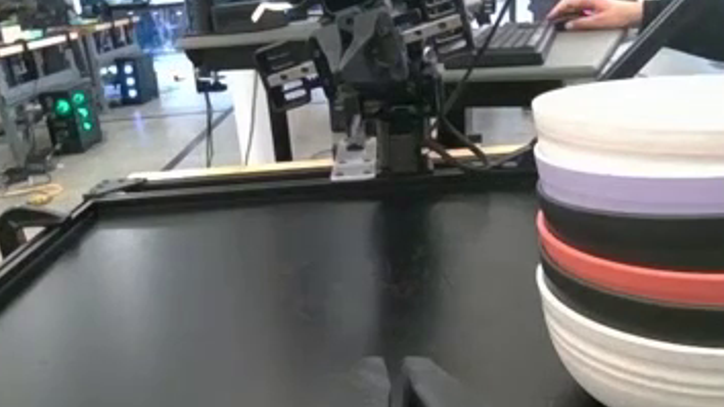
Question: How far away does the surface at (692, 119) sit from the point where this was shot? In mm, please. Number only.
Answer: 327

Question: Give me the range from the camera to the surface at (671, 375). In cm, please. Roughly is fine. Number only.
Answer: 29

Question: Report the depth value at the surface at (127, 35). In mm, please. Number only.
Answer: 5771

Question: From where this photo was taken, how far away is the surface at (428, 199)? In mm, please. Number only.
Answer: 725

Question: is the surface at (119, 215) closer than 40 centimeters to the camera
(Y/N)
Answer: N

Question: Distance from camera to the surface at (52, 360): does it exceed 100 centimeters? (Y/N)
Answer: N

